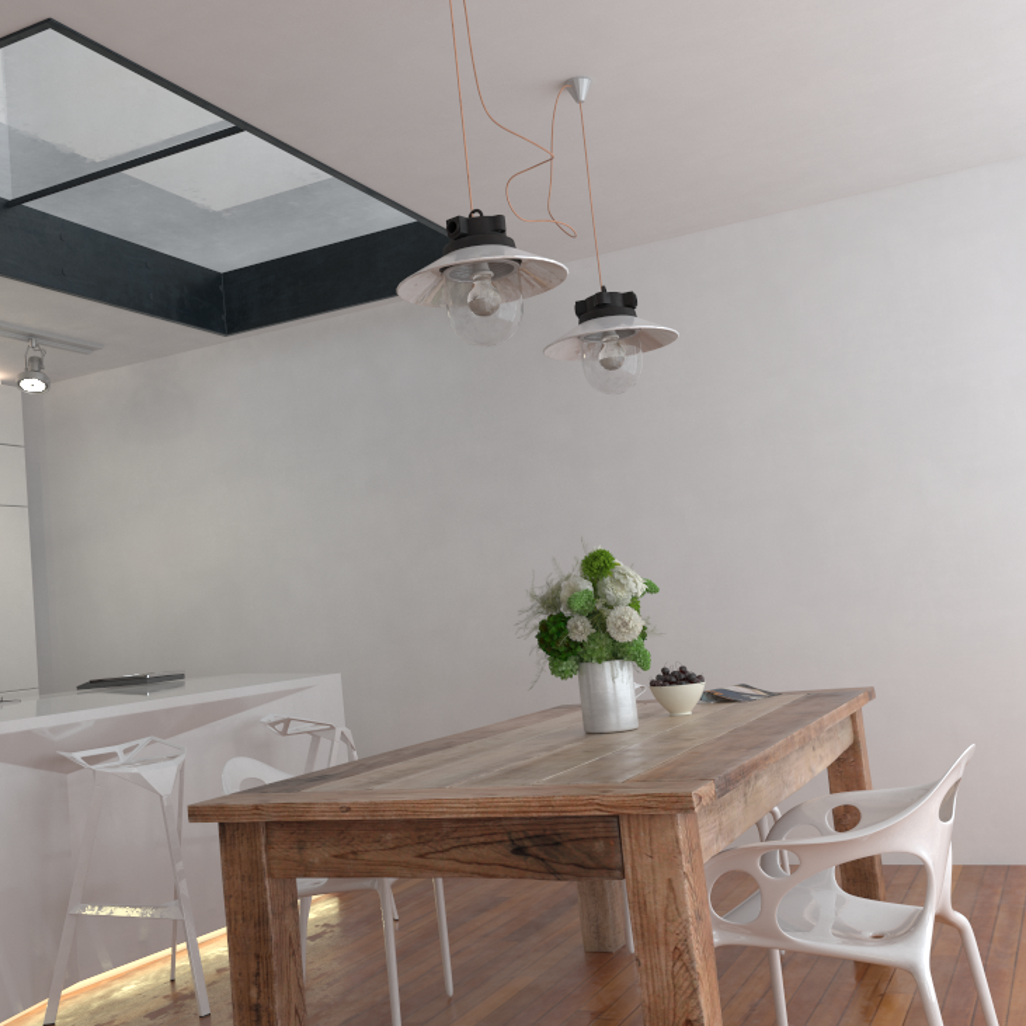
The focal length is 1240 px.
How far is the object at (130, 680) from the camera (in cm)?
502.3
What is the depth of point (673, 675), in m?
3.210
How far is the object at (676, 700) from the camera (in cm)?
325.1
